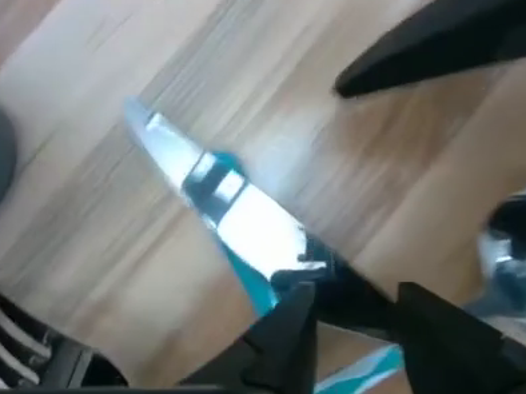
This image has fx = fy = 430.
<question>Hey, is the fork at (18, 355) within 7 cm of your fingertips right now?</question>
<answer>nope</answer>
